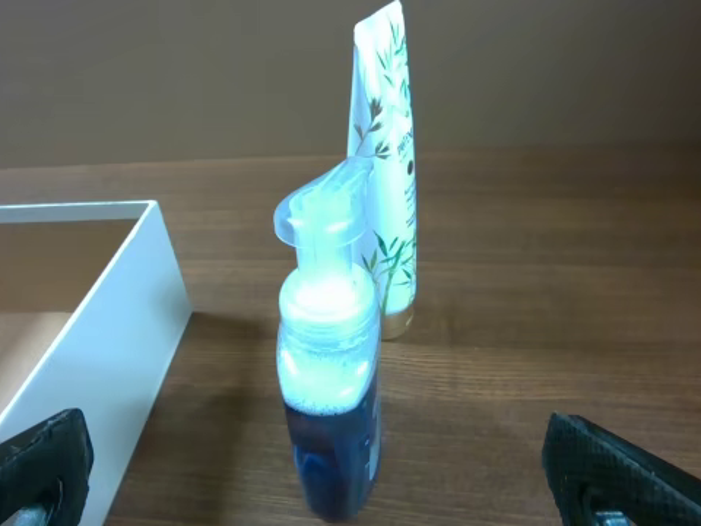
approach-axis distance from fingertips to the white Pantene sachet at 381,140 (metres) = 0.177
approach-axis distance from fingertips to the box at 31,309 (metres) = 0.268
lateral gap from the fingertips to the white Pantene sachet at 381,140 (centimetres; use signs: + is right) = 2.6
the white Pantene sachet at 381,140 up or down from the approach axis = up
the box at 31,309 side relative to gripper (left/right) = left
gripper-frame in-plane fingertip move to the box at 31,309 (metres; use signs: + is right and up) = [-0.252, -0.129]
